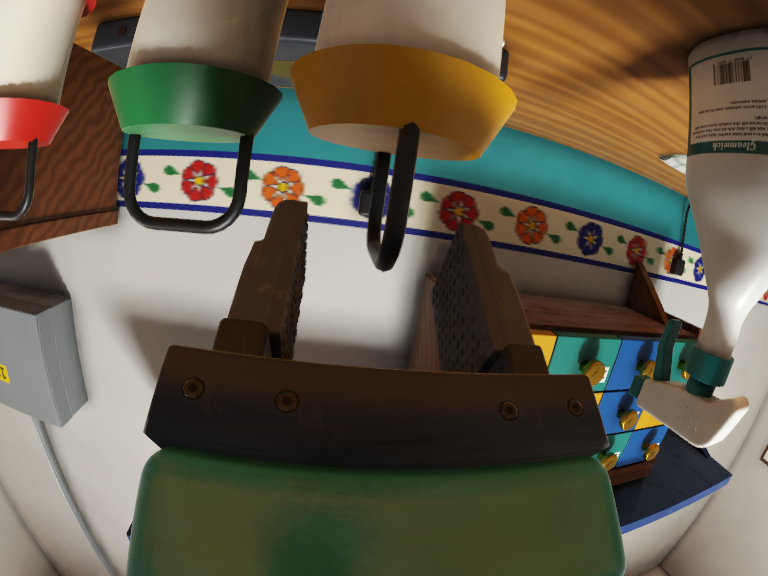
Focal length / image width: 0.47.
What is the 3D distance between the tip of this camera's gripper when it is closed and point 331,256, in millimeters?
450

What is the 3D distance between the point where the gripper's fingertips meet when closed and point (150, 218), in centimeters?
10.2

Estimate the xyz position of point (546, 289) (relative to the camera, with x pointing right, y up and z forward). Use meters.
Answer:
(0.307, -0.003, 0.636)

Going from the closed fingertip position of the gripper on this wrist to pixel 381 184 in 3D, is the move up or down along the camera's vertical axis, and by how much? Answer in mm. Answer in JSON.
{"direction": "up", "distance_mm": 30}

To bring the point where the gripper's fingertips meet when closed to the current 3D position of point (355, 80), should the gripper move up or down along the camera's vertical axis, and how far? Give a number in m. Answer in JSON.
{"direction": "up", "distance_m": 0.041}

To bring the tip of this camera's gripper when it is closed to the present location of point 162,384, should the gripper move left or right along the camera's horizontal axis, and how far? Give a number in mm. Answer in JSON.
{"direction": "left", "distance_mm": 38}

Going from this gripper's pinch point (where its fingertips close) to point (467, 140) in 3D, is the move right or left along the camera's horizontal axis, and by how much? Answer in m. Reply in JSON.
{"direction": "right", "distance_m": 0.027}

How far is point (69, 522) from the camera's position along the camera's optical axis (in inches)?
26.47

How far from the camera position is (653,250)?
64.9cm

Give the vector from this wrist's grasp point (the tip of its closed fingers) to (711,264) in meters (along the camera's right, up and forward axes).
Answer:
(0.204, 0.001, 0.027)

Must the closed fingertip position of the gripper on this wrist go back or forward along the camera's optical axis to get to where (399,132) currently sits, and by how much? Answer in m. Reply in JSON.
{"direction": "back", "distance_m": 0.039}

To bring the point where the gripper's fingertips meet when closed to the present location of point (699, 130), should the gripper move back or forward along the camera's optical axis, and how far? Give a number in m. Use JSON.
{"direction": "forward", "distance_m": 0.023}

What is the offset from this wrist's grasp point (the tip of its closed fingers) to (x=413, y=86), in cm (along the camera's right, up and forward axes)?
(1.0, 3.9, -4.8)

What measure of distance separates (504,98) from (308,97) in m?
0.059

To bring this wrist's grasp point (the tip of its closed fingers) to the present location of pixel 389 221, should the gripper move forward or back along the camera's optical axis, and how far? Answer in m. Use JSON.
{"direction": "back", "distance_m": 0.034}

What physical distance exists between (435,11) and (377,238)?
0.089 meters

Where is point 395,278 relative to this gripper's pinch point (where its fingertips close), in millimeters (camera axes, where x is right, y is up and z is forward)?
(22, 3, 464)

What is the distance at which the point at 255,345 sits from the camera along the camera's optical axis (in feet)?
0.237

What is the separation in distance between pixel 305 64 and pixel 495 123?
2.37 inches

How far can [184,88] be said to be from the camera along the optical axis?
0.315ft
